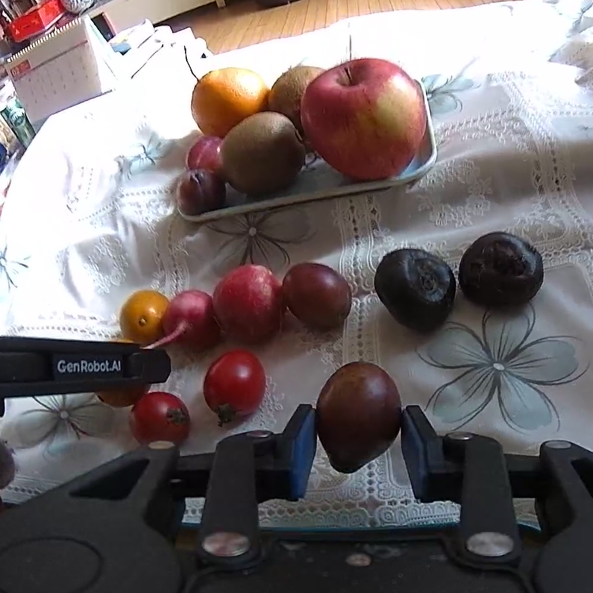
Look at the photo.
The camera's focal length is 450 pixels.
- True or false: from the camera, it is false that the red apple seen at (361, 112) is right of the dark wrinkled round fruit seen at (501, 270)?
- true
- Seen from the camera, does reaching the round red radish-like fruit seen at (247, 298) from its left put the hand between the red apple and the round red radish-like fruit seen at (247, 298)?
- no
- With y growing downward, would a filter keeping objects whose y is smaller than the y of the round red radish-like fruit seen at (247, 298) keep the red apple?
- yes
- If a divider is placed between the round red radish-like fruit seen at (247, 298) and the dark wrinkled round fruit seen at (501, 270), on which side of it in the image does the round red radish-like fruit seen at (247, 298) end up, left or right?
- left
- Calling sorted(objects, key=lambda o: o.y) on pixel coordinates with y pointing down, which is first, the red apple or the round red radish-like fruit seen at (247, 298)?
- the red apple
